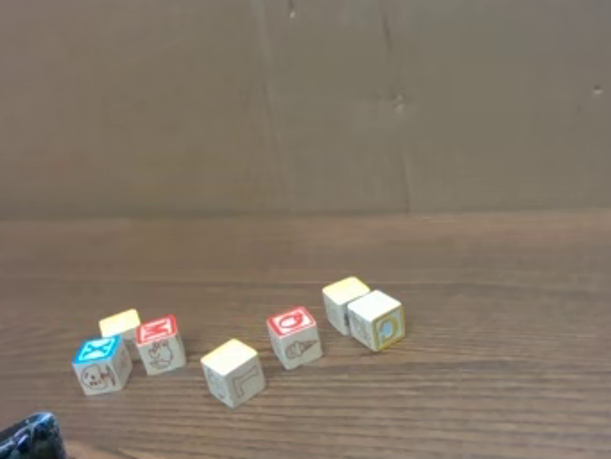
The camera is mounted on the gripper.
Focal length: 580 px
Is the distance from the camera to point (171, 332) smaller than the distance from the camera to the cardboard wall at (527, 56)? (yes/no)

Yes.

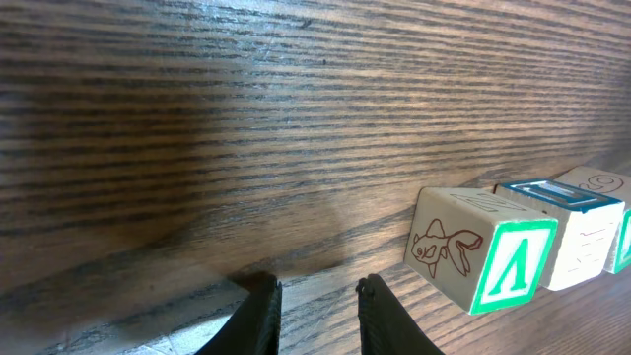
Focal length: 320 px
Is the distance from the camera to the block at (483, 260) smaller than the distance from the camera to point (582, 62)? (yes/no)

Yes.

